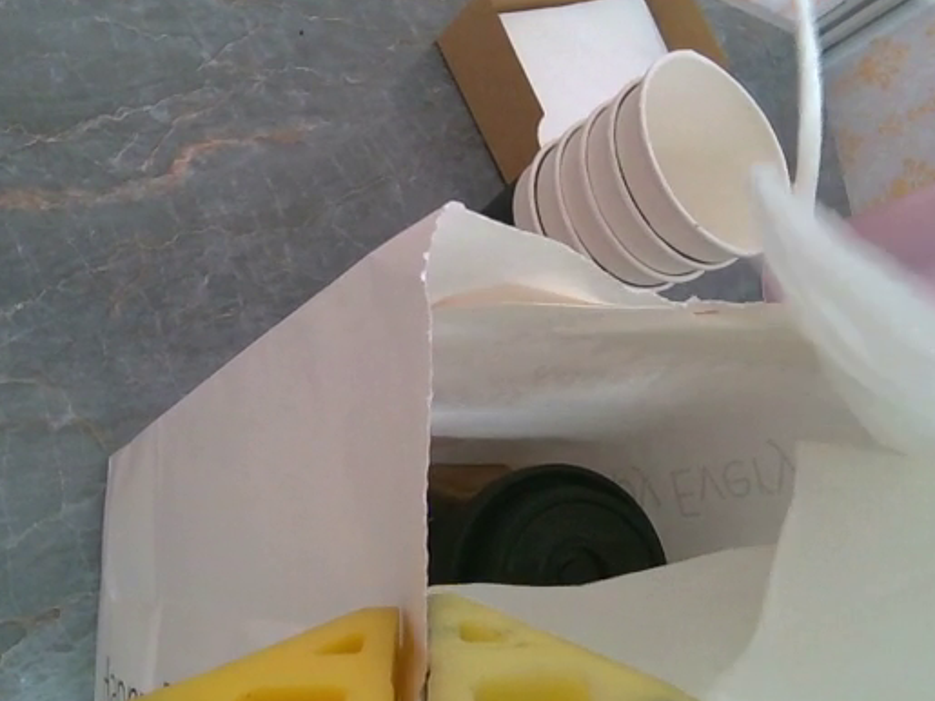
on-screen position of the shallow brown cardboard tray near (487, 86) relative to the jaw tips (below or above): above
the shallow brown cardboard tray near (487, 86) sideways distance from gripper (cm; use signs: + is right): 4.4
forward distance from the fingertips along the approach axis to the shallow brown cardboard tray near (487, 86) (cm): 41.4
